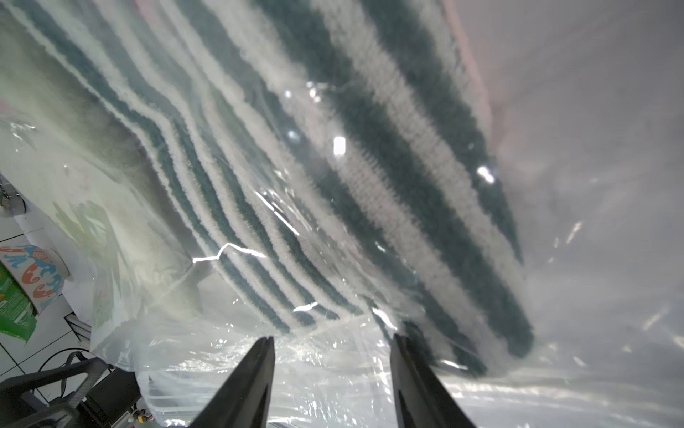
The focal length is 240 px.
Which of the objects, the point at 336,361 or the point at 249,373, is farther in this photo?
the point at 336,361

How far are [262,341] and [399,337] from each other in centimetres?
5.1

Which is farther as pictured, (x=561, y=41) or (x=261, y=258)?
(x=261, y=258)

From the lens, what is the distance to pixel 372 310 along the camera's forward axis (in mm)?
109

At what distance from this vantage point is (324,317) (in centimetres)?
12.7

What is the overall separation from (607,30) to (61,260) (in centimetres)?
62.1

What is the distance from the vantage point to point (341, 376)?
0.462ft

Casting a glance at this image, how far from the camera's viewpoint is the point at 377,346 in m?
0.119

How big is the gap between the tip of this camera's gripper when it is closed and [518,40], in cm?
10.6

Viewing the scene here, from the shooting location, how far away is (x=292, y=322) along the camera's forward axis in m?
0.141

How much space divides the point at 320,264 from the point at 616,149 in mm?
100

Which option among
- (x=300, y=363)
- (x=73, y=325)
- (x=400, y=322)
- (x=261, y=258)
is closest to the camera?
(x=400, y=322)

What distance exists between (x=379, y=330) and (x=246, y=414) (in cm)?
6.5

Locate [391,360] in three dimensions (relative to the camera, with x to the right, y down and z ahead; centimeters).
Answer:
(2.3, 5.4, 9.4)

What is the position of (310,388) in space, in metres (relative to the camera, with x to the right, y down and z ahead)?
(-0.015, 0.108, 0.158)

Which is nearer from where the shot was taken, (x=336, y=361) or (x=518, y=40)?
(x=518, y=40)

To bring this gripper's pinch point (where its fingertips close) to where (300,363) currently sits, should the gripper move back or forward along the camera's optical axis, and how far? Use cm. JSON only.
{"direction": "forward", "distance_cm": 5.6}

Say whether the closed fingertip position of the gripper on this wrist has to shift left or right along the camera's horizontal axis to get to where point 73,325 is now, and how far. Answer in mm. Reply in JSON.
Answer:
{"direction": "left", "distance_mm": 573}

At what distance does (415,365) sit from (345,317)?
51mm

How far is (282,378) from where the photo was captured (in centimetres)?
16.5

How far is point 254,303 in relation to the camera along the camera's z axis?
0.135 meters

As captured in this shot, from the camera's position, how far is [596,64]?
0.175ft

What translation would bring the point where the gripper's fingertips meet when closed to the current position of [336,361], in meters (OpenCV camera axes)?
(0.001, 0.028, 0.042)

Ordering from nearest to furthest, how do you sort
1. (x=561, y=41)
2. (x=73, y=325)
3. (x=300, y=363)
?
1. (x=561, y=41)
2. (x=300, y=363)
3. (x=73, y=325)

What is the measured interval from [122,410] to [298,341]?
1.366 ft

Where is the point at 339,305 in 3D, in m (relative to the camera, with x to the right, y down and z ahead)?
(0.003, 0.043, 0.119)

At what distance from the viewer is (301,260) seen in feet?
0.385
